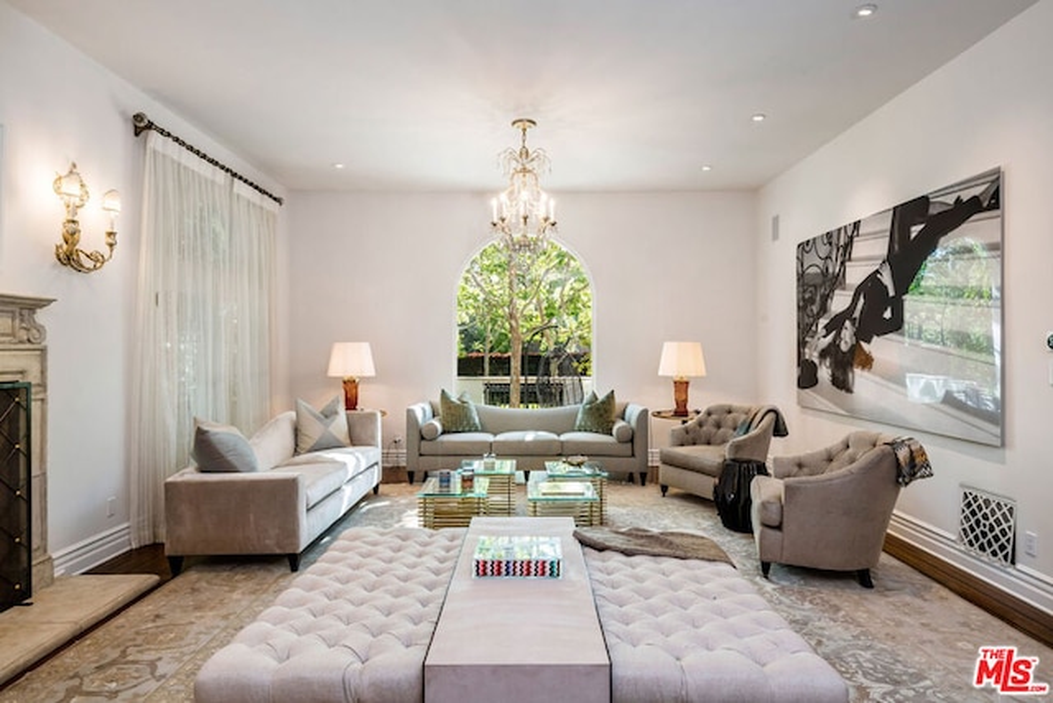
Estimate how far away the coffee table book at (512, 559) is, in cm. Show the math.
Edge pixels: (473, 556), (562, 557)
True size ≈ 34.5 cm
Apparent size = √((562 − 473)² + (557 − 556)²) = 89 px
Focal length ≈ 620 px
Depth = focal length × true size ÷ apparent size = 620 × 34.5 ÷ 89 = 240.3 cm
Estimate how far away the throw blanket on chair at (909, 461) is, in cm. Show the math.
Edge pixels: (894, 438), (910, 484)
True size ≈ 25.8 cm
Apparent size = √((910 − 894)² + (484 − 438)²) = 49 px
Depth = focal length × true size ÷ apparent size = 620 × 25.8 ÷ 49 = 326.4 cm
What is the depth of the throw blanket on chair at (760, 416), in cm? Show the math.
Edge pixels: (748, 427), (788, 427)
True size ≈ 30.3 cm
Apparent size = 788 − 748 = 40 px
Depth = focal length × true size ÷ apparent size = 620 × 30.3 ÷ 40 = 469.6 cm
